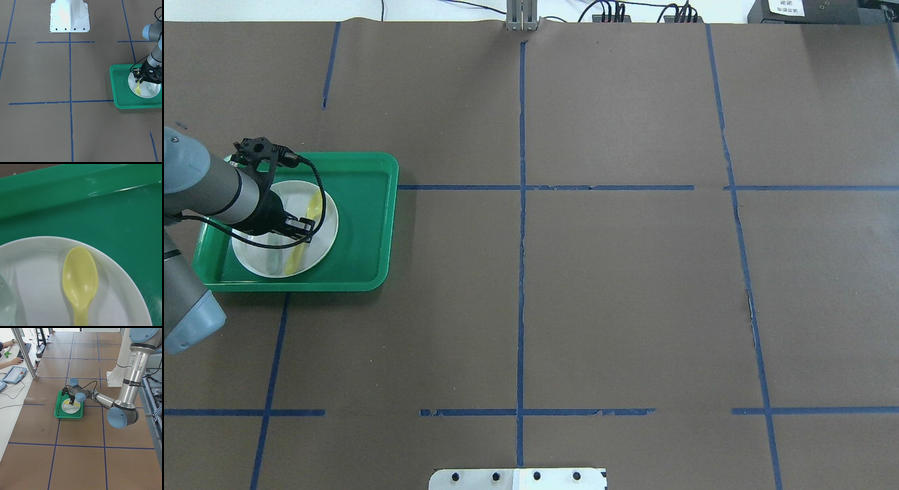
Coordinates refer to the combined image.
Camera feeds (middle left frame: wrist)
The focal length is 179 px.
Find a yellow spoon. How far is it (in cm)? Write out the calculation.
Location: (80, 280)
Edges: (64, 292), (96, 292)
Apparent size = 96 − 64 = 32 px
Real size ≈ 3.0 cm
Depth = focal length × real size / apparent size = 179 × 3.0 / 32 = 16.8 cm
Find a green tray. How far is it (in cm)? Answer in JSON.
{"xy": [129, 218], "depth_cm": 18.9}
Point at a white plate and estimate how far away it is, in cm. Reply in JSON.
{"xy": [38, 272], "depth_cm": 17.3}
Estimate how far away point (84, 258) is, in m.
0.167
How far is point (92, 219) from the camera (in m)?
0.187
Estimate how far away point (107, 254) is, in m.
0.184
